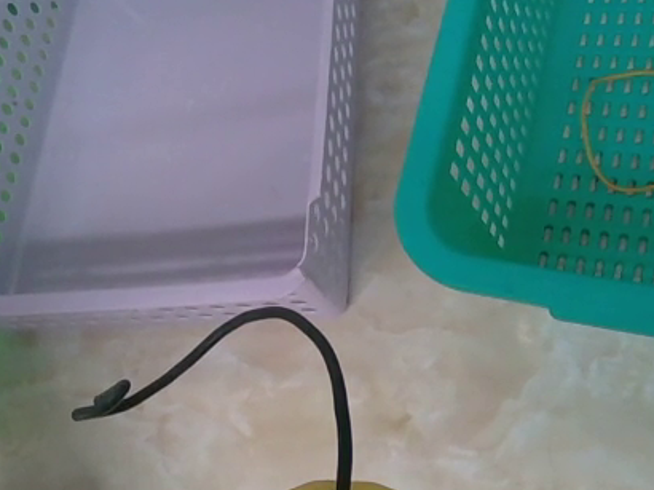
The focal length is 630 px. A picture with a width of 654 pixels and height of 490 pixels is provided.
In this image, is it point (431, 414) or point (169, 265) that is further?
point (169, 265)

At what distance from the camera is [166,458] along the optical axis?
338mm

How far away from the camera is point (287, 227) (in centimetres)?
37.0

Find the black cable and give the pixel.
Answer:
[334, 372]

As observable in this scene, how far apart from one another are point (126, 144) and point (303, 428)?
23.5cm

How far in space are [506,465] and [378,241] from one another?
0.134 metres

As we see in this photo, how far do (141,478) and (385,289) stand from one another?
0.168 m

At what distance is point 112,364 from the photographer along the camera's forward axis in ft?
1.219

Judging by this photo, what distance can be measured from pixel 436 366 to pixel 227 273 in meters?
0.135

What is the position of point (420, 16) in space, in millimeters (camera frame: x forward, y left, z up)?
(405, -59, 145)

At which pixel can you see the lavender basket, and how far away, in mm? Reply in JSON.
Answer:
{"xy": [332, 94], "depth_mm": 313}

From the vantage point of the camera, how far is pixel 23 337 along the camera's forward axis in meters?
0.401

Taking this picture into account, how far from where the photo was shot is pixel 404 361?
319 millimetres

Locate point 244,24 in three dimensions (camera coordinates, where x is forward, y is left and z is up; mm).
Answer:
(444, 57, 152)

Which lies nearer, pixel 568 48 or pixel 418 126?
pixel 418 126

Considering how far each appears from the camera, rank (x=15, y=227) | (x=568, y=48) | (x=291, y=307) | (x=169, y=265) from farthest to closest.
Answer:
(x=15, y=227), (x=169, y=265), (x=568, y=48), (x=291, y=307)

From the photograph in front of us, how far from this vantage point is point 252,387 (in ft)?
1.111

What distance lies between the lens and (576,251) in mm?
310

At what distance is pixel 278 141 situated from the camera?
39.6 cm

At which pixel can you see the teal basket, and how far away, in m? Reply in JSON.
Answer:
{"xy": [468, 126], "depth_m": 0.264}
